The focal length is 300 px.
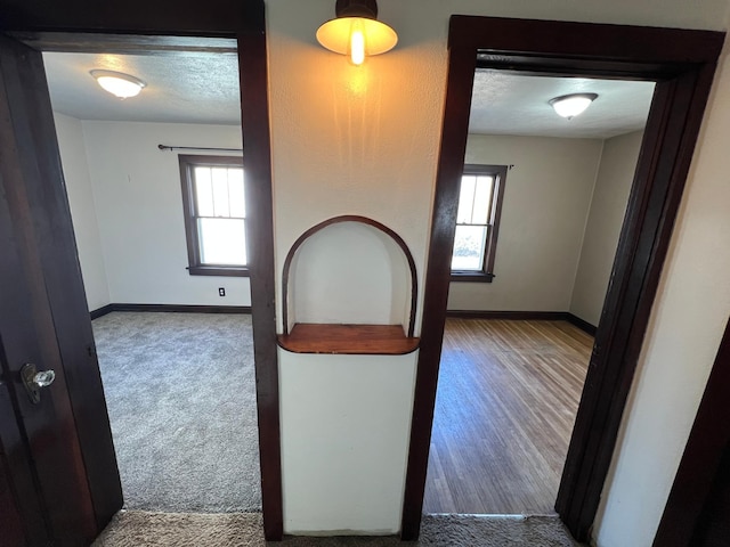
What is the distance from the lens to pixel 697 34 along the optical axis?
93cm

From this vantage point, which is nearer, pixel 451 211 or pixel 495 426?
pixel 451 211

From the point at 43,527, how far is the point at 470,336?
11.6ft

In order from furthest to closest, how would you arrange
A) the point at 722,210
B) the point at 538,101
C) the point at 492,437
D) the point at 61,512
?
the point at 538,101 → the point at 492,437 → the point at 61,512 → the point at 722,210

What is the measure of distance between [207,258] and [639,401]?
4270 mm

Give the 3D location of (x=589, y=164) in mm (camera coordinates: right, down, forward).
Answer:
(2798, -1360, 3703)

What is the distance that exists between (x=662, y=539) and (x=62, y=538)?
221cm

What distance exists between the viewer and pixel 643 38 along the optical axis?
3.04 feet

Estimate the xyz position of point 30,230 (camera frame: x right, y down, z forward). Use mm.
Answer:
(-1144, -146, 1014)

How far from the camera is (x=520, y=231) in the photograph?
3.91m

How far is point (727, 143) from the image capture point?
0.93 meters

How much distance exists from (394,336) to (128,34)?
4.39ft

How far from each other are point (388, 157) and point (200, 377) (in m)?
2.54

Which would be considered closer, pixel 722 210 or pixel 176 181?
pixel 722 210

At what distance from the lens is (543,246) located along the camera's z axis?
3.97 meters

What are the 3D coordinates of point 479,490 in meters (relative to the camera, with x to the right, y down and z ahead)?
(0.64, 1.22, 1.66)

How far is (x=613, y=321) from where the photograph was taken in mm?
1239

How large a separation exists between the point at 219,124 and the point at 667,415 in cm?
428

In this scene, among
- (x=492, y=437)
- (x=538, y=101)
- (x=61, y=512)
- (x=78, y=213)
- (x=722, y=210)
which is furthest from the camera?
(x=78, y=213)

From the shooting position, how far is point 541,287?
409 cm

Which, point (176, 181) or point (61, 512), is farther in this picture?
point (176, 181)

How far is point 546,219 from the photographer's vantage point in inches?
152

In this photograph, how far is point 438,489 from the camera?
5.47 ft
